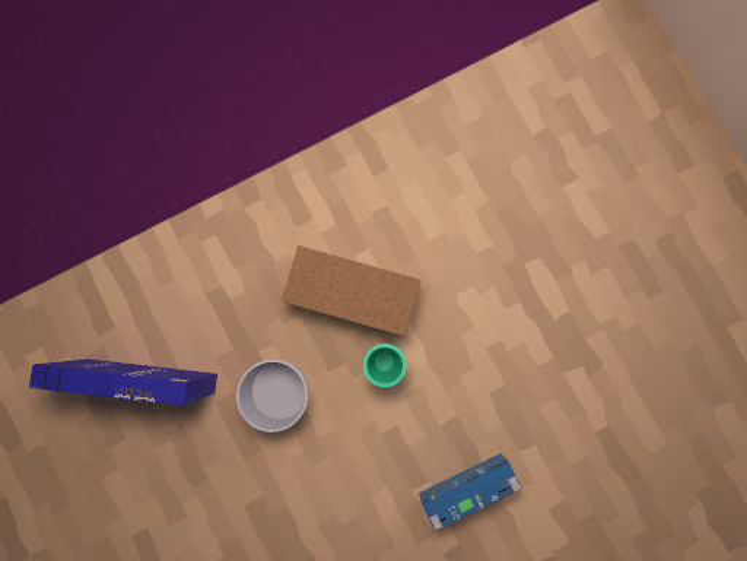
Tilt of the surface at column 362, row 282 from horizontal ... 0 deg
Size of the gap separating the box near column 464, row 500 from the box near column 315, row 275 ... 17.9 centimetres
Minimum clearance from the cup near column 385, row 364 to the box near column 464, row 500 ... 14.0 centimetres
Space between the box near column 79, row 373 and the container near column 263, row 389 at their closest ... 4.0 centimetres
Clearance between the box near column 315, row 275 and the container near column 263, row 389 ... 6.5 centimetres
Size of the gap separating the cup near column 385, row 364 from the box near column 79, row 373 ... 18.3 centimetres
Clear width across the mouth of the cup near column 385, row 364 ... 4.0 centimetres
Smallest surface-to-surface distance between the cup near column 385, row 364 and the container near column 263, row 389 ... 6.9 centimetres
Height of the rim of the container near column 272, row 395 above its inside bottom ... 4.8 centimetres
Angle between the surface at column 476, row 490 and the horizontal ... 0 deg
